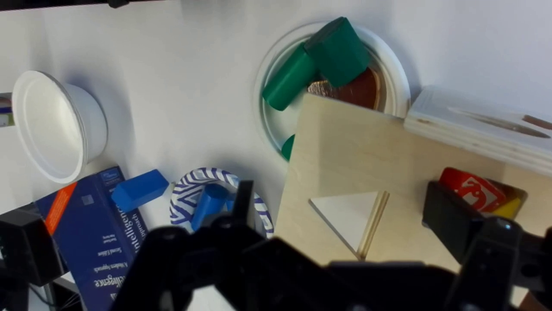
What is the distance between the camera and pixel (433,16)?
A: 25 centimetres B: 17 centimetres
A
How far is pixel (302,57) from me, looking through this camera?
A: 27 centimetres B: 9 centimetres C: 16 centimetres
A
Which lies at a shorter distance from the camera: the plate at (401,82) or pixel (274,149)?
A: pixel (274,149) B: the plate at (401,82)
B
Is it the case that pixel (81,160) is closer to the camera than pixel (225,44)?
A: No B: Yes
A
